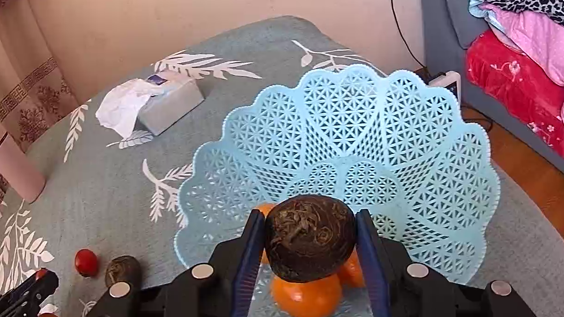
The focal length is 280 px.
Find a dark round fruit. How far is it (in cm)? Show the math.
Position in the image: (309, 230)
Opposite edges: (310, 194), (310, 281)
Span in the image = 281 - 194 = 87 px
Real span ≈ 3.7 cm
Depth = focal length × real span / span in the image = 280 × 3.7 / 87 = 11.9 cm
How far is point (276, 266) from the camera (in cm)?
11.0
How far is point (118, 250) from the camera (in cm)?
23.0
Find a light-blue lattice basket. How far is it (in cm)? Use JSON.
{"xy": [391, 147], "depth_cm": 22.6}
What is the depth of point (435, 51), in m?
1.370
